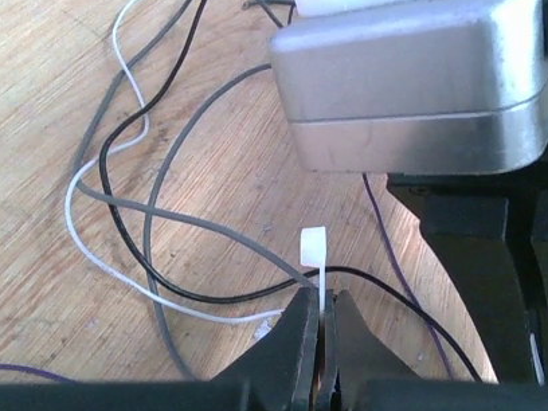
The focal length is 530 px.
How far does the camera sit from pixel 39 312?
20.0 centimetres

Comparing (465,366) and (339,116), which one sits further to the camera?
(465,366)

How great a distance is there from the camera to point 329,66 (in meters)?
0.082

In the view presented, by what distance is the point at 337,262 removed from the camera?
238mm

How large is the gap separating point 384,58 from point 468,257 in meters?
0.066

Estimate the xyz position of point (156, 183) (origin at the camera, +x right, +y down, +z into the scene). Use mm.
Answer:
(-53, -10, 247)

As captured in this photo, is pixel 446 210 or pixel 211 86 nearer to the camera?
pixel 446 210

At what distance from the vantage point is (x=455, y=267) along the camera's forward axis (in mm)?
130

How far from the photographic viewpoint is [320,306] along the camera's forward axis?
12.5 cm

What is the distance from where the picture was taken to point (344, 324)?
10.9cm

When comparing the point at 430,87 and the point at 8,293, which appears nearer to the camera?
the point at 430,87

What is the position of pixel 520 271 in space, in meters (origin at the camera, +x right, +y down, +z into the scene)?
(0.060, 0.016, 0.122)

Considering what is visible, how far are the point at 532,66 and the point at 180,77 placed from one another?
0.247 metres

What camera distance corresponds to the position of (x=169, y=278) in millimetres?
218

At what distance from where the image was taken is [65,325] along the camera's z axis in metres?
0.199

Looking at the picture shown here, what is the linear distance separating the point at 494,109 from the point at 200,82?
0.240m

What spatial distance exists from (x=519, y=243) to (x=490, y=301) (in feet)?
0.075
